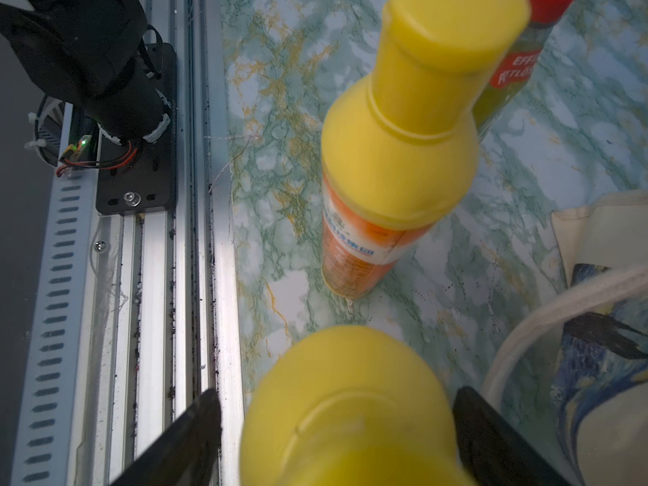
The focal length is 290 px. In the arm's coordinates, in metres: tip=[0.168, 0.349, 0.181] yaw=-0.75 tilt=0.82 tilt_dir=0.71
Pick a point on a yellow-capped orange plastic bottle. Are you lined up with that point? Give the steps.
Yellow-capped orange plastic bottle: pixel (398, 142)
Where the gripper would land if it went straight down: (310, 373)
Offset right in the image ≈ 0.014 m
Offset up in the image ≈ 0.066 m
Image right, in the arm's axes = (cos(yaw), sin(yaw)) = (cos(-0.75), sin(-0.75)) = (0.732, -0.682)
Image up, in the arm's axes = (-sin(yaw), cos(yaw)) = (0.682, 0.732)
Move = offset right × image right + offset up × image up = 0.014 × (0.732, -0.682) + 0.066 × (0.682, 0.732) = (0.055, 0.039) m
New position = tip + move = (0.168, 0.349) + (0.055, 0.039) = (0.223, 0.388) m
Distance to move = √(0.055² + 0.039²) = 0.067 m
Lined up (within 0.02 m)? 0.067 ≥ 0.02, so no
